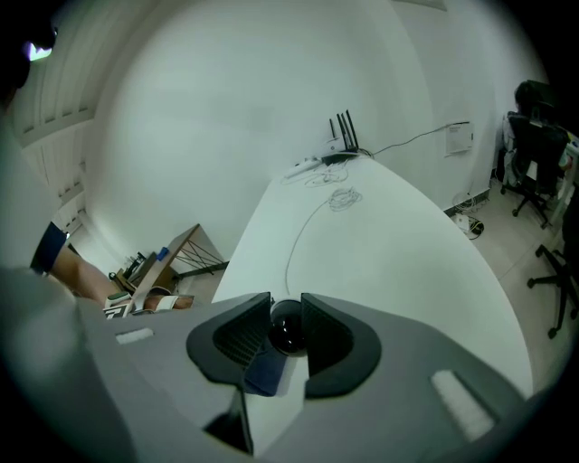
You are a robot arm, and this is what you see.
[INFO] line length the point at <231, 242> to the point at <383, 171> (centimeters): 139.4
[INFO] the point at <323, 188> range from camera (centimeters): 50.4
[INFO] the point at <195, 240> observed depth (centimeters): 141.3
